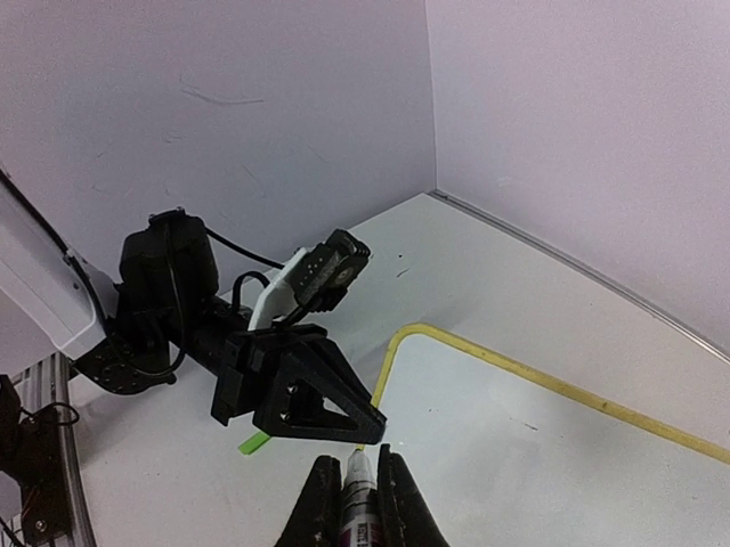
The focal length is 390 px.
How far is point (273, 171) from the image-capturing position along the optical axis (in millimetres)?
562

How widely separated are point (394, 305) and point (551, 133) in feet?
1.12

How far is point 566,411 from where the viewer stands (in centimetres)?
16.9

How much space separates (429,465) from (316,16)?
56.1 cm

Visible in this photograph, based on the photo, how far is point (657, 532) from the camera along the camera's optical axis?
0.13 m

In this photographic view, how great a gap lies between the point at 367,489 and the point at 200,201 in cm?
51.3

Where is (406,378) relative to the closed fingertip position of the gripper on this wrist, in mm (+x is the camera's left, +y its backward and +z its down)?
(-27, -135, 11)

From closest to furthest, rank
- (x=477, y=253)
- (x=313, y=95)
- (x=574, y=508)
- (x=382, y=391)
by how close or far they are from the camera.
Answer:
(x=574, y=508) → (x=382, y=391) → (x=313, y=95) → (x=477, y=253)

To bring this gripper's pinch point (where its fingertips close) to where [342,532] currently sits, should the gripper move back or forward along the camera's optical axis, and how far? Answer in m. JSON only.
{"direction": "back", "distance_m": 0.027}

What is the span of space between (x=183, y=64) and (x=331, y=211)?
1.119ft

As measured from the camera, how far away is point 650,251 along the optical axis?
437 mm

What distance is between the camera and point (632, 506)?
144 millimetres

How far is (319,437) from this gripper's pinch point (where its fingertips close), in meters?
0.17

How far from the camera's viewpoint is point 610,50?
0.36m

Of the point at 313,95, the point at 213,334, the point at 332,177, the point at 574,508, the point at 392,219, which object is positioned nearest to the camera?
the point at 574,508

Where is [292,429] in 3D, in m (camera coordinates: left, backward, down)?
(0.044, -0.247, 0.104)

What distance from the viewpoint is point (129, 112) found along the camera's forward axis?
403mm

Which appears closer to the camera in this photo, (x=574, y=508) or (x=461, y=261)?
(x=574, y=508)

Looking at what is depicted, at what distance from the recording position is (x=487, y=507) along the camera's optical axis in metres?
0.19

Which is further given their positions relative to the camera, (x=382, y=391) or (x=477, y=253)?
(x=477, y=253)

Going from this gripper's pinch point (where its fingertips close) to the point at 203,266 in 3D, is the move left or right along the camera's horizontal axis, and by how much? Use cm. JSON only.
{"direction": "left", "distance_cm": 11.7}

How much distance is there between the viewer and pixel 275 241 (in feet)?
2.04

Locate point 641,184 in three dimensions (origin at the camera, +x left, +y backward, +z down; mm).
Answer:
(-370, -411, -118)

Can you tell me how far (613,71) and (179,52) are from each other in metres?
0.54

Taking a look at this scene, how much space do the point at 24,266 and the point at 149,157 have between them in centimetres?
29.3

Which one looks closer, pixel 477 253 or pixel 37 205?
pixel 37 205

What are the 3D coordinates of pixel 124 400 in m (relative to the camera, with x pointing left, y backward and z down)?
(0.305, -0.435, 0.165)
